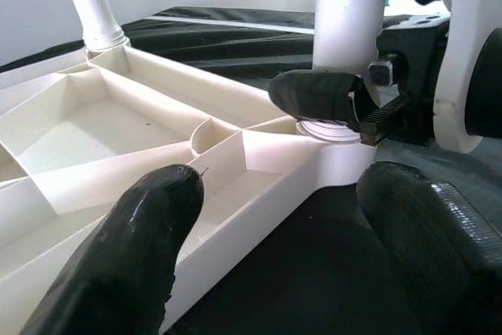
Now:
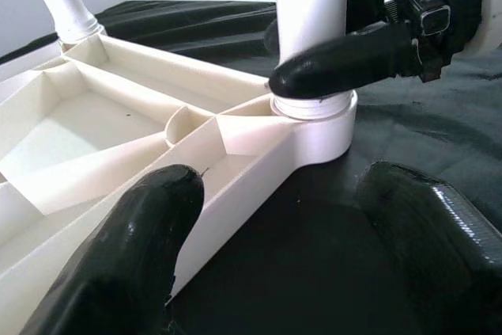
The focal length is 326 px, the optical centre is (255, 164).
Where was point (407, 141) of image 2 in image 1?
[424, 172]
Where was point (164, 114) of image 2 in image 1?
[185, 126]
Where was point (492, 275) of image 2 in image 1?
on the gripper
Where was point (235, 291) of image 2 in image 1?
[251, 306]
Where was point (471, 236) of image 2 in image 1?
on the gripper
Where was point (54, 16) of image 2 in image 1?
[84, 24]
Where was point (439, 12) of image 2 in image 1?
moved
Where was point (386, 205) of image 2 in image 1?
on the gripper
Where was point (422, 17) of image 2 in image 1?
moved
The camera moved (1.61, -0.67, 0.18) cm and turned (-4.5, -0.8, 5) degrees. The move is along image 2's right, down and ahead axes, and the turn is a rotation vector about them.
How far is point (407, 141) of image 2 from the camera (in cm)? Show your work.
Same point in image 1: (424, 172)
Lens distortion: small
Corrected for the turn = (424, 172) rotated by (4.5, 0.8, -5) degrees = (429, 131)
Shift in x = 429 - 407 = 22 px
Pixels from centre = 429 - 255 = 174 px
Depth = (focal length * move right - pixels from centre * move ahead) / shift = (326 * 1.61 - 174 * 0.18) / 22 = (524.86 - 31.32) / 22 = 493.54 / 22 = 22.4 cm
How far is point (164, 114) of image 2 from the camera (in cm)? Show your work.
Same point in image 1: (185, 126)
Lens distortion: small
Corrected for the turn = (185, 126) rotated by (4.5, 0.8, -5) degrees = (185, 106)
Shift in x = 185 - 164 = 21 px
Pixels from centre = 185 - 255 = -70 px
Depth = (focal length * move right - pixels from centre * move ahead) / shift = (326 * 1.61 - (-70) * 0.18) / 21 = (524.86 - (-12.6)) / 21 = 537.46 / 21 = 25.6 cm
